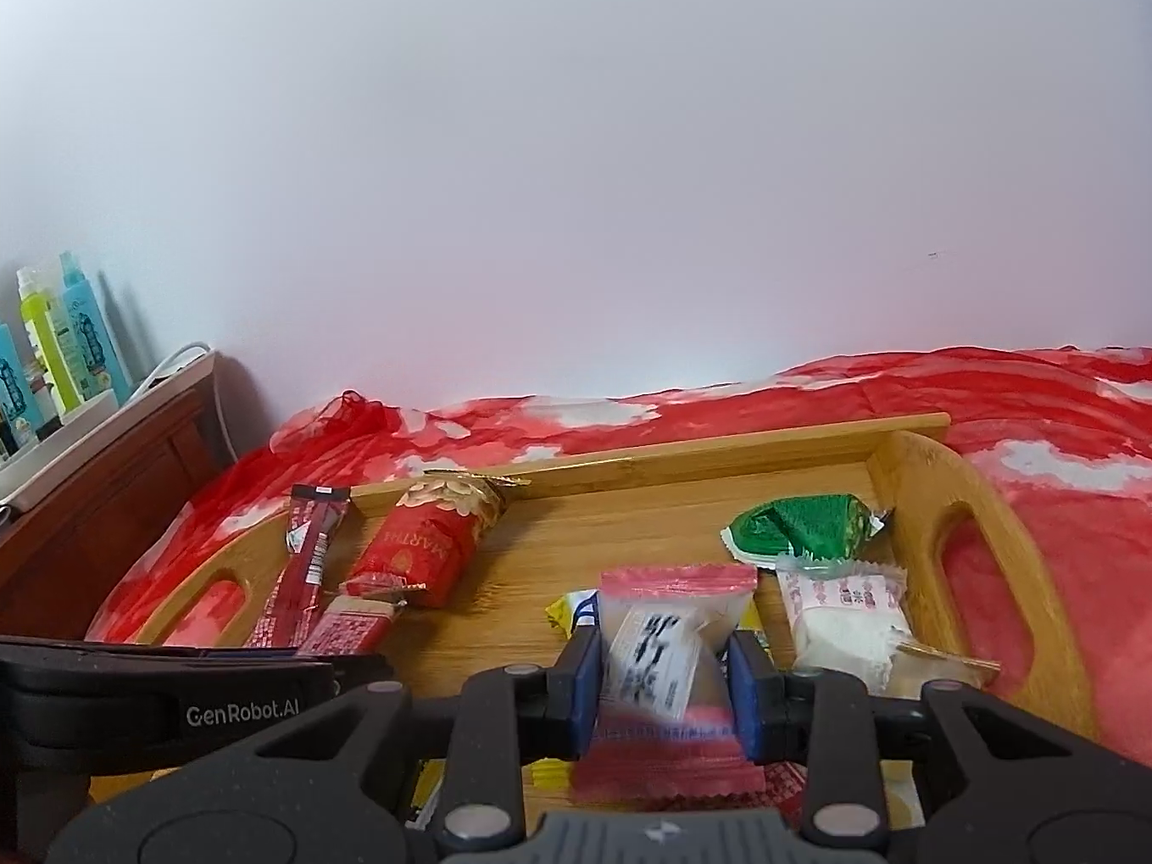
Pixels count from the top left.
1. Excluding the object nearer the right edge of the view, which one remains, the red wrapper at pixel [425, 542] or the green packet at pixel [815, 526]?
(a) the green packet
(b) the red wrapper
(b) the red wrapper
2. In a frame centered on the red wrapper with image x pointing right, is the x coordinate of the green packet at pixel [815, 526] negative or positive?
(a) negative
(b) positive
(b) positive
